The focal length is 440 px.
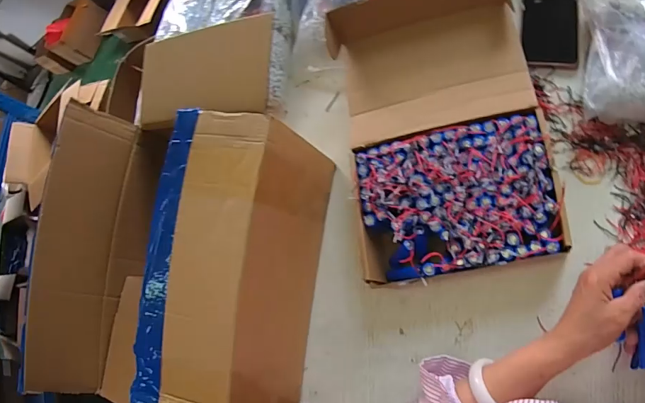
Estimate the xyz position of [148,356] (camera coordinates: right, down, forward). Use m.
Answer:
(-0.190, 0.153, 0.415)

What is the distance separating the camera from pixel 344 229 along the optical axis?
54.9 cm

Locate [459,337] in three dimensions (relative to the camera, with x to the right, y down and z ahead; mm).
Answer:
(147, 149, 447)

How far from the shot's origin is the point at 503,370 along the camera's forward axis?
350 millimetres

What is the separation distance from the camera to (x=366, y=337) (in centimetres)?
49.6

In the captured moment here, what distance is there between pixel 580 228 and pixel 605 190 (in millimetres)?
54

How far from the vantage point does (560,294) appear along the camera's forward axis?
40.8cm

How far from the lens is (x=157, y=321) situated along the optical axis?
1.379 ft

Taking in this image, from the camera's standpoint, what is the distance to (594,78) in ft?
1.334

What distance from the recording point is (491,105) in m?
0.440

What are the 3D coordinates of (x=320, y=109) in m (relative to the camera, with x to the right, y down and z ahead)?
(-0.006, -0.130, 0.617)

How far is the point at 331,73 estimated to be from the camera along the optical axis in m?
0.624

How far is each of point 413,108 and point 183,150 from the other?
26.0 cm

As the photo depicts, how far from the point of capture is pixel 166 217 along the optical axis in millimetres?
443
